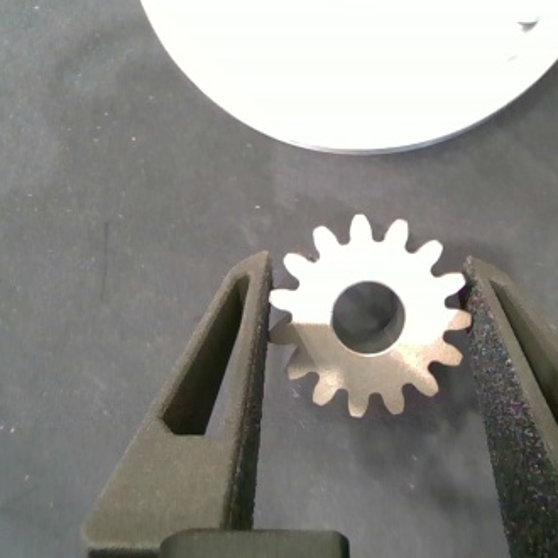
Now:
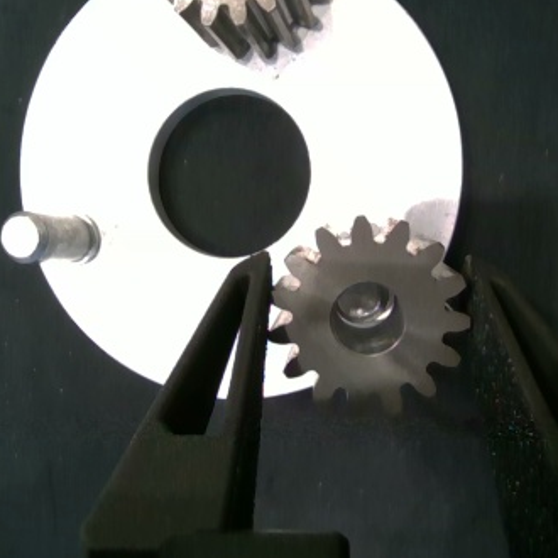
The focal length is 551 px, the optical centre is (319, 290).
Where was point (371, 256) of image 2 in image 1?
moved
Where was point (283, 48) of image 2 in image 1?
out of view
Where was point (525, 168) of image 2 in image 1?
out of view
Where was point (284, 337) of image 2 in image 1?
on the gripper
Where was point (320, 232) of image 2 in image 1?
moved
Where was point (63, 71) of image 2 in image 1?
out of view
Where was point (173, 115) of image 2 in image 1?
out of view
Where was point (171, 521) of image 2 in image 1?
on the gripper
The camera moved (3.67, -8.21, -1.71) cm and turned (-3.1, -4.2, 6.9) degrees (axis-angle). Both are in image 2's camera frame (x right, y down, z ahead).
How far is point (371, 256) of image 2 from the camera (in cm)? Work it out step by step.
Match in image 1: it moved, so can't triangulate
Estimated depth ≈ 10.9 cm
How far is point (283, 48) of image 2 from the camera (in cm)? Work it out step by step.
Match in image 1: out of view, so can't triangulate
Estimated depth ≈ 16.0 cm
